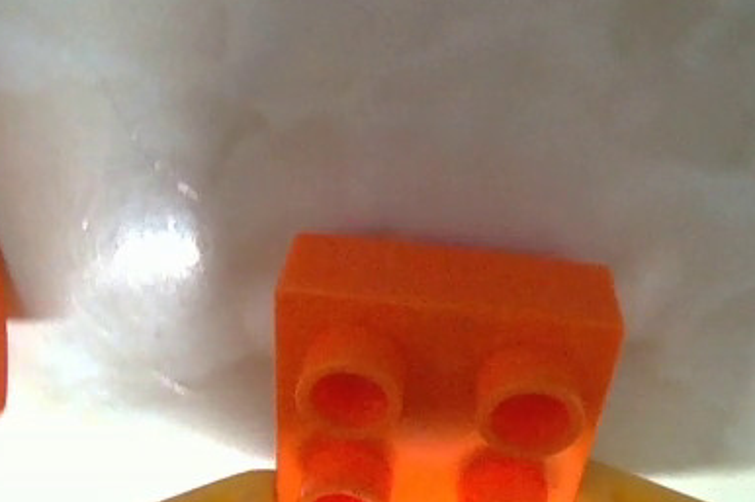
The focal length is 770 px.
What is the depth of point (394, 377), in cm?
7.0
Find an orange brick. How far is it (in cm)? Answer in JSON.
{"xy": [443, 372], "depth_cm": 7.3}
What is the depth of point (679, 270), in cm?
8.0
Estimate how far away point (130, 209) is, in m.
0.08
